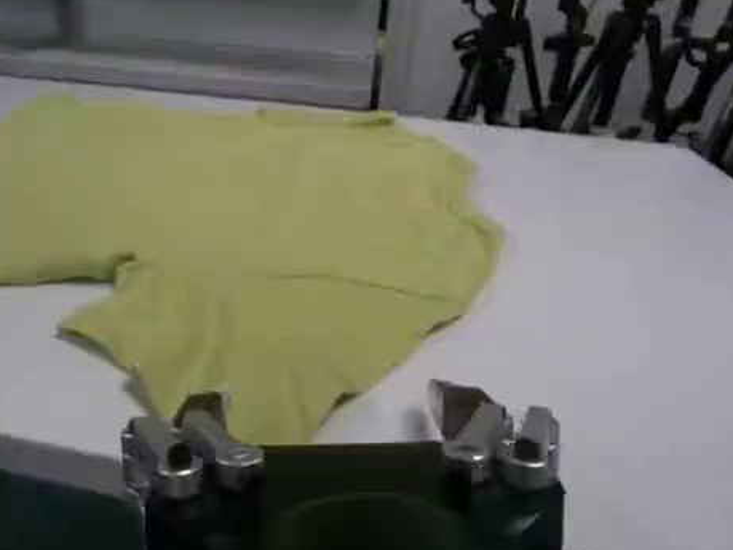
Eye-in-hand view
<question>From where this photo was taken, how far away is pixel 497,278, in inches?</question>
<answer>13.8</answer>
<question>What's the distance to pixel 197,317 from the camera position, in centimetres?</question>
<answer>27.7</answer>
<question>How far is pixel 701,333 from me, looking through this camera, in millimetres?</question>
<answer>318</answer>
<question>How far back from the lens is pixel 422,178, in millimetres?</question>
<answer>496</answer>
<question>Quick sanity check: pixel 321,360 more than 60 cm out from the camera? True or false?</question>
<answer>false</answer>
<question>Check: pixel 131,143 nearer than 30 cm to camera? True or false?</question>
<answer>false</answer>
